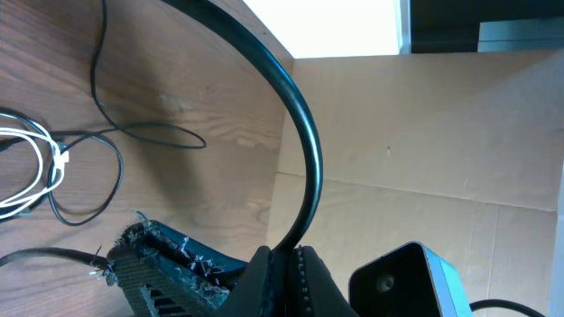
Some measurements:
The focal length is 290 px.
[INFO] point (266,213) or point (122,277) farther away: Point (266,213).
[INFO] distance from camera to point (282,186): 40.0 inches.
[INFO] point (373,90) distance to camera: 35.9 inches.
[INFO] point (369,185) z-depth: 35.2 inches.
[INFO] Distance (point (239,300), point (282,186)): 37.7 inches.
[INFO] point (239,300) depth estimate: 2.4 inches.
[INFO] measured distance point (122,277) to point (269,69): 3.4 inches.
